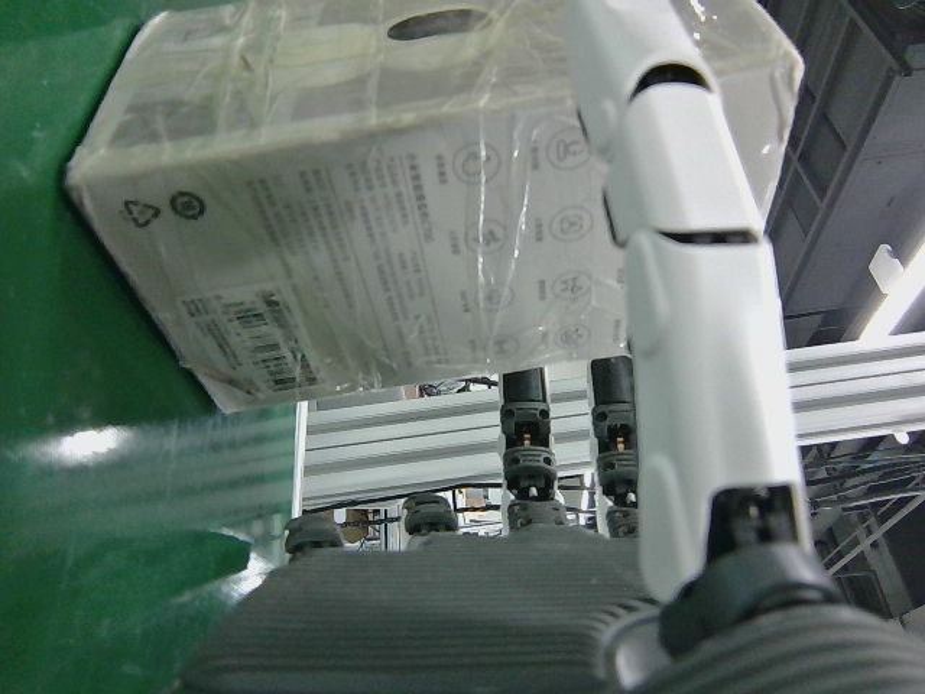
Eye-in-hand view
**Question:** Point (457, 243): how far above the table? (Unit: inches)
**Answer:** ~3 inches.

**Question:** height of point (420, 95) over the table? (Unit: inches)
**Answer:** ~3 inches.

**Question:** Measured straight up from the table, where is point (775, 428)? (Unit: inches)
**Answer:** ~4 inches.

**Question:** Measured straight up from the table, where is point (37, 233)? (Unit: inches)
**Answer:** ~0 inches.

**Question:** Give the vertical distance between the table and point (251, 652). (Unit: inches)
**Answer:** ~2 inches.

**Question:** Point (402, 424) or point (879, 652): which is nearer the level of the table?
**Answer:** Point (402, 424).

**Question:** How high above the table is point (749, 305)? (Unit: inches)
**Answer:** ~4 inches.

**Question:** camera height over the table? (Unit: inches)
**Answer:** ~3 inches.

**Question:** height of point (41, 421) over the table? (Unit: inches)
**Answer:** ~0 inches.

